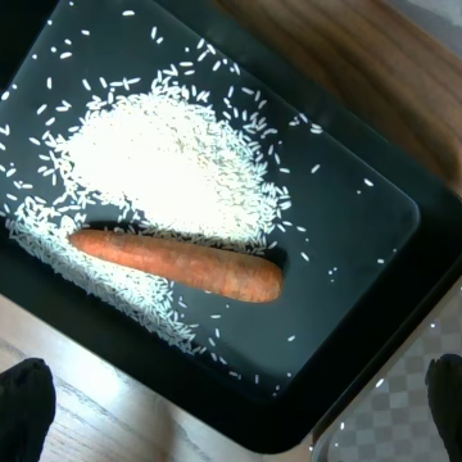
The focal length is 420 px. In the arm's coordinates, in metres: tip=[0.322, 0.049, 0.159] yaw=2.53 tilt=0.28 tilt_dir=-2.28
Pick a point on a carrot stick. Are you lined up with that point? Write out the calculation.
Carrot stick: at (239, 276)
Going straight down, the gripper lands at: (229, 238)
Error right in the picture ≈ 0.005 m
Error up in the picture ≈ -0.018 m
Picture right, in the arm's axes = (cos(yaw), sin(yaw)) = (cos(2.53), sin(2.53)) = (-0.819, 0.574)
Picture up, in the arm's axes = (-sin(yaw), cos(yaw)) = (-0.574, -0.819)
Move = error right × picture right + error up × picture up = 0.005 × (-0.819, 0.574) + (-0.018) × (-0.574, -0.819) = (0.006, 0.018) m
New position = tip + move = (0.322, 0.049) + (0.006, 0.018) = (0.328, 0.067) m
Distance to move = √(0.006² + 0.018²) = 0.019 m
Lined up (within 0.02 m)? 0.019 < 0.02, so yes
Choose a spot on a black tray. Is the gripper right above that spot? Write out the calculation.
Black tray: at (356, 313)
Going straight down, the gripper lands at: (229, 238)
Error right in the picture ≈ 0.081 m
Error up in the picture ≈ -0.047 m
Picture right, in the arm's axes = (cos(yaw), sin(yaw)) = (cos(2.53), sin(2.53)) = (-0.819, 0.574)
Picture up, in the arm's axes = (-sin(yaw), cos(yaw)) = (-0.574, -0.819)
Move = error right × picture right + error up × picture up = 0.081 × (-0.819, 0.574) + (-0.047) × (-0.574, -0.819) = (-0.039, 0.085) m
New position = tip + move = (0.322, 0.049) + (-0.039, 0.085) = (0.283, 0.134) m
Distance to move = √((-0.039)² + 0.085²) = 0.094 m
Lined up (within 0.02 m)? 0.094 ≥ 0.02, so no
